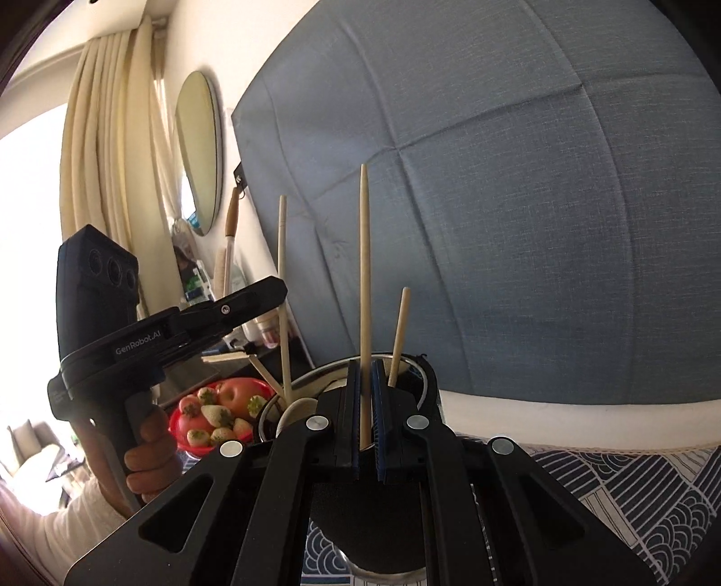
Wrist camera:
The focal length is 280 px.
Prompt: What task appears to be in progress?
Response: The gripper appears to be handling a chopstick-like wooden stick at a round container.

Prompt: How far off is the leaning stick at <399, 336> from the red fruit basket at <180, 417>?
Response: ~354 millimeters

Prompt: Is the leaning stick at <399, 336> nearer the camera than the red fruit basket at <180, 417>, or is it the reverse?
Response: The leaning stick

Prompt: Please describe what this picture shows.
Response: A black gripper in the foreground holds a pale wooden stick near a round container with other wooden sticks, while a hand holds a second black device on the left beside a red bowl of produce, with a blue-grey cloth behind.

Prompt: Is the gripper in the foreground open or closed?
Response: Closed on a wooden stick.

